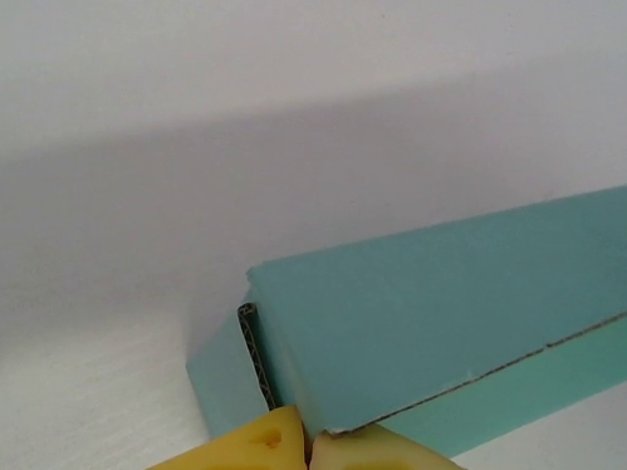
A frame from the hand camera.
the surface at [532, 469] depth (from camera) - 0.234m
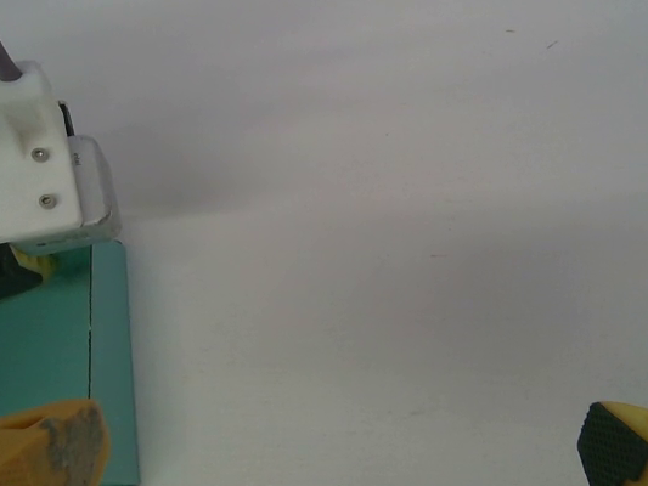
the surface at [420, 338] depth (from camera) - 0.230m
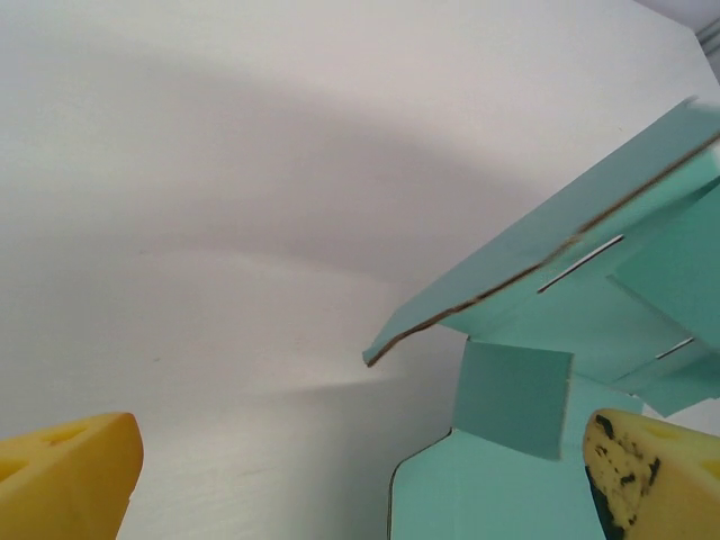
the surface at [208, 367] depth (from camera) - 0.187m
